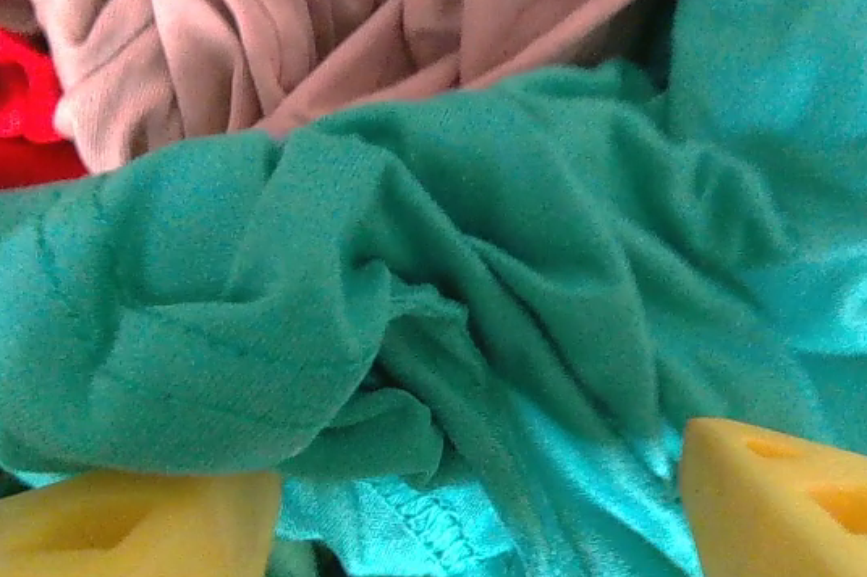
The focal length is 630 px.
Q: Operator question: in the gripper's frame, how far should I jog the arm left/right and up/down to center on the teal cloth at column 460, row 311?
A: left: 3 mm / up: 21 mm
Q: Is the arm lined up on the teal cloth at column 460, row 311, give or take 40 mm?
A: yep
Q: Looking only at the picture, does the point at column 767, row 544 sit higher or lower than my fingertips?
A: lower
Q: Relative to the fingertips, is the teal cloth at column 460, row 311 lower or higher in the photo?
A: higher
